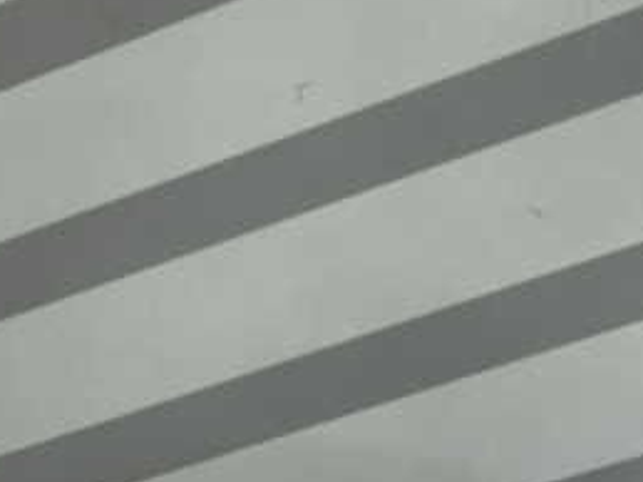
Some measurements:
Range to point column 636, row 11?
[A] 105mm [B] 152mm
B

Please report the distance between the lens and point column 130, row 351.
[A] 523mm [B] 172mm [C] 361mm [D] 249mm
B

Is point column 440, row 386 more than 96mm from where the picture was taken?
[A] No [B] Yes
B

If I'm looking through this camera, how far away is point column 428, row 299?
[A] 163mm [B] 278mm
A

